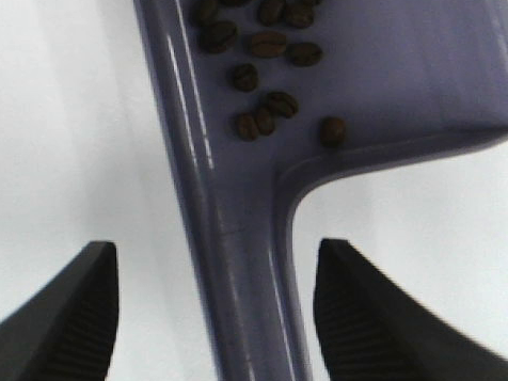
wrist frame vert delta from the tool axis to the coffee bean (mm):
51 up
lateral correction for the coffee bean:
right
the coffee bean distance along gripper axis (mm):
64
